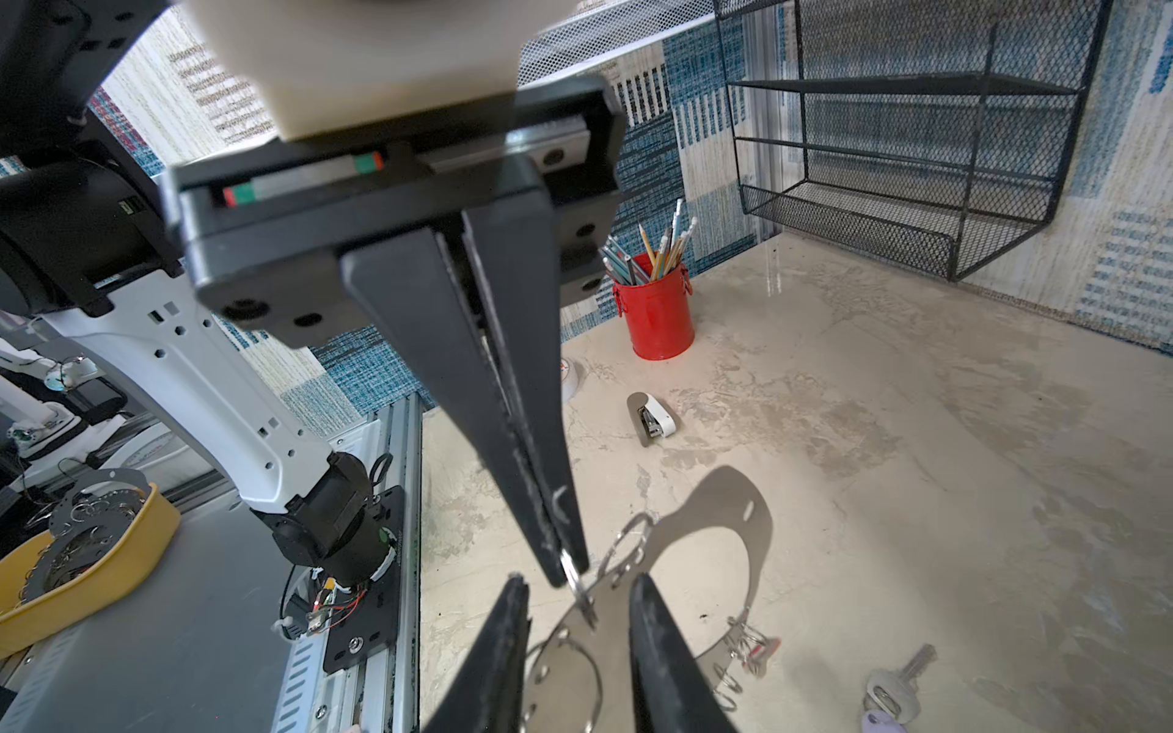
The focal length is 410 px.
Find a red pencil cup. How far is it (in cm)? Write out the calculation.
Pixel: (654, 303)
Edge pixels: (627, 325), (688, 306)
Size in pixels = sqrt((688 - 627)**2 + (325 - 306)**2) = 64 px
Actual size ~ 8.5 cm
Depth = focal length * actual size / size in pixels = 410 * 8.5 / 64 = 54.5 cm
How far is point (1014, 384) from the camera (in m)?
0.39
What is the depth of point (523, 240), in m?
0.10
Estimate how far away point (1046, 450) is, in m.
0.34
